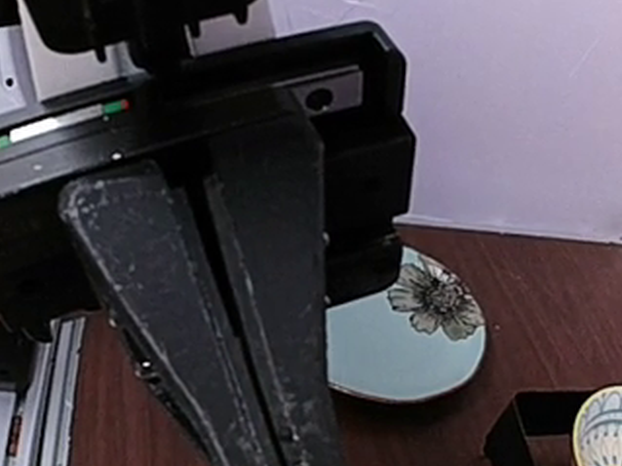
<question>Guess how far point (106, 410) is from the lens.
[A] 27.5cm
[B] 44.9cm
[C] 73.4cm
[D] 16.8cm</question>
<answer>[B] 44.9cm</answer>
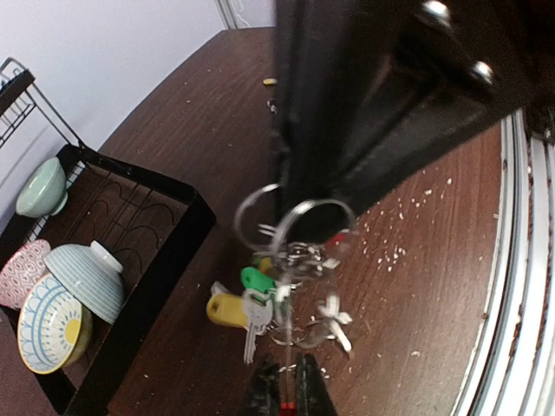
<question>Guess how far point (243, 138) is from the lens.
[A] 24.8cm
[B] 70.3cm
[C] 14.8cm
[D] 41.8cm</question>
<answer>[D] 41.8cm</answer>
